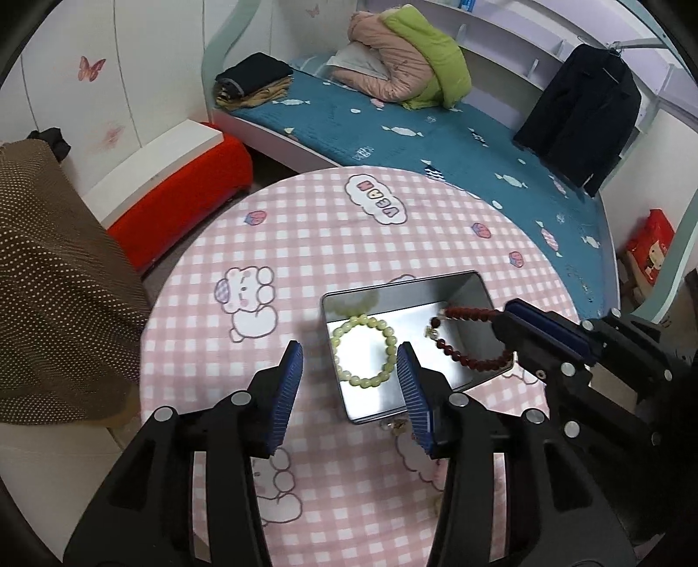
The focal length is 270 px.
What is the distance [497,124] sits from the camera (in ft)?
4.02

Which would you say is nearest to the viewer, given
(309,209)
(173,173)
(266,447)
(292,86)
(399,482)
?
(266,447)

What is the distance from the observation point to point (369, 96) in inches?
43.19

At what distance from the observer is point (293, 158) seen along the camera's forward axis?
3.008 ft

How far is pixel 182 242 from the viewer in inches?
40.14

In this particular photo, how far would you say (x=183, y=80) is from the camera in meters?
0.75

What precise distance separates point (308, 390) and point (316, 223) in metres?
0.18

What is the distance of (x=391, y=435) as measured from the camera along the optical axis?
0.673 ft

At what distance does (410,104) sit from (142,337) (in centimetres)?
135.5

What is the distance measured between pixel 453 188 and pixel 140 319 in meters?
0.67

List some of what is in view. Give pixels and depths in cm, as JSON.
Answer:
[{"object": "round counter", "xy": [331, 227], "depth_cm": 30.4}]

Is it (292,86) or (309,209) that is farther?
(292,86)

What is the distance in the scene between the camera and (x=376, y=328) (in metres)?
0.25

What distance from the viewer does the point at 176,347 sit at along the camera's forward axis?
212 millimetres

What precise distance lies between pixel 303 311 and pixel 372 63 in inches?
52.12

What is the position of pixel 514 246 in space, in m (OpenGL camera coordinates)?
(0.241, 0.049, -0.338)

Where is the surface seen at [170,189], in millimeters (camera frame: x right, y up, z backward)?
(-661, 334, -785)

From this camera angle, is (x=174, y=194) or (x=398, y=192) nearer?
(x=398, y=192)
